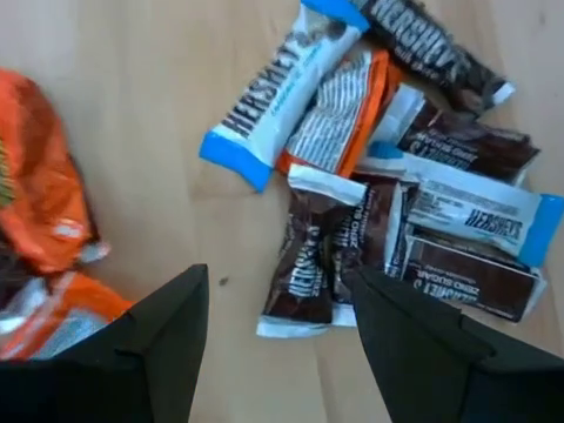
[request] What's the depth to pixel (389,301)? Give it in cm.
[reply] 8.5 centimetres
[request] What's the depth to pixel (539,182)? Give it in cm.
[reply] 20.0 centimetres
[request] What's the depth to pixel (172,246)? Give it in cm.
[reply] 16.1 centimetres
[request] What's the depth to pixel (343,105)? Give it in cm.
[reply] 15.9 centimetres
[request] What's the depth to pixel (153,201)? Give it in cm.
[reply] 16.0 centimetres
